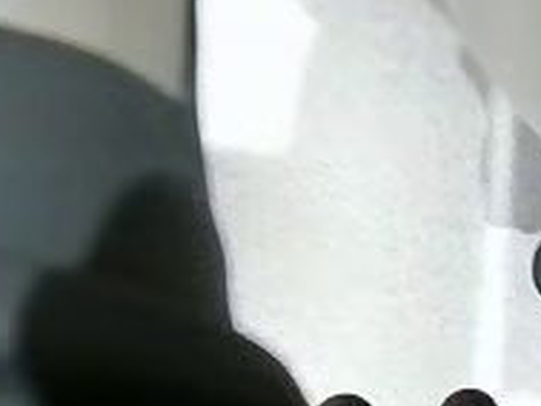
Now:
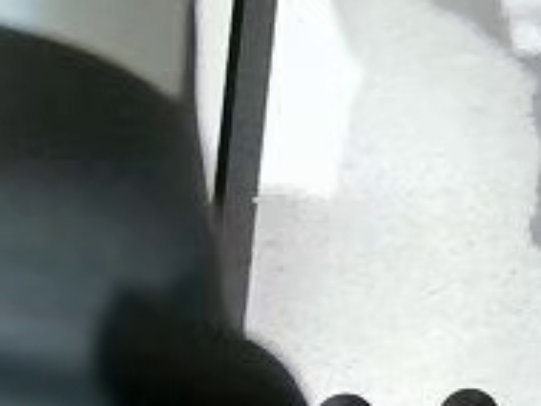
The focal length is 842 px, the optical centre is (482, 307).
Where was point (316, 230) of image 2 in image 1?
[232, 204]
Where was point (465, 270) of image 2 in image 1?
[386, 236]
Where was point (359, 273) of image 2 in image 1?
[281, 245]
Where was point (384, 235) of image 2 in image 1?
[304, 207]
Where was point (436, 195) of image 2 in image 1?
[353, 164]
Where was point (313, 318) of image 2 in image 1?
[238, 293]
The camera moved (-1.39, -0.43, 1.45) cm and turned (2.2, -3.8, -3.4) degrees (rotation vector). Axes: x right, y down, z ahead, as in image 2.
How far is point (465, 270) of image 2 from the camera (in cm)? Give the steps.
Match in image 1: (386, 236)
Lens distortion: small
With the camera's turn undone = (386, 236) rotated by (-2.2, 3.8, 3.4) degrees = (446, 265)
Shift in x = 446 - 465 = -19 px
Pixels from centre = 446 - 482 = -36 px
Depth = (focal length · move right - pixels from centre · move ahead) / shift = (842 · (-1.39) - (-36) · 1.45) / (-19) = (-1170.38 - (-52.2)) / (-19) = -1118.18 / (-19) = 58.9 cm
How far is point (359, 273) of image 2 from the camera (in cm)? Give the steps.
Match in image 1: (281, 245)
Lens distortion: small
With the camera's turn undone = (281, 245) rotated by (-2.2, 3.8, 3.4) degrees = (343, 268)
Shift in x = 343 - 359 = -16 px
Pixels from centre = 343 - 482 = -139 px
Depth = (focal length · move right - pixels from centre · move ahead) / shift = (842 · (-1.39) - (-139) · 1.45) / (-16) = (-1170.38 - (-201.55)) / (-16) = -968.83 / (-16) = 60.6 cm
